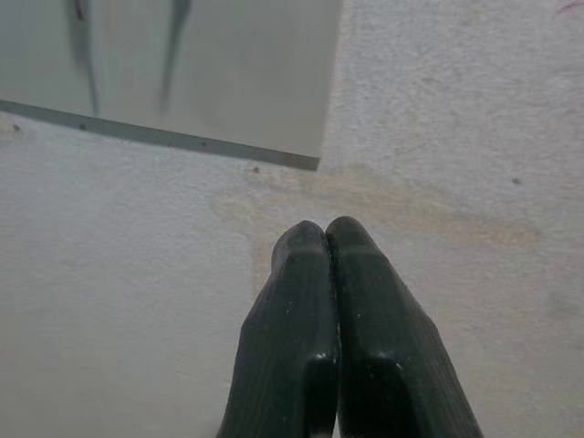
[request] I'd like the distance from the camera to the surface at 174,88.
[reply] The estimated depth of the surface at 174,88 from the camera is 18.5 cm.
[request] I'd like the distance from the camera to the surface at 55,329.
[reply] The estimated depth of the surface at 55,329 from the camera is 33.1 cm.
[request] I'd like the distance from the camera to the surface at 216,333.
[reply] The estimated depth of the surface at 216,333 from the camera is 27.5 cm.
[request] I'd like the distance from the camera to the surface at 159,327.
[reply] The estimated depth of the surface at 159,327 from the camera is 29.0 cm.
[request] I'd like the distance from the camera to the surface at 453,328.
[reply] The estimated depth of the surface at 453,328 from the camera is 21.7 cm.
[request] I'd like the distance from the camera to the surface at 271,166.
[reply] The estimated depth of the surface at 271,166 from the camera is 19.5 cm.
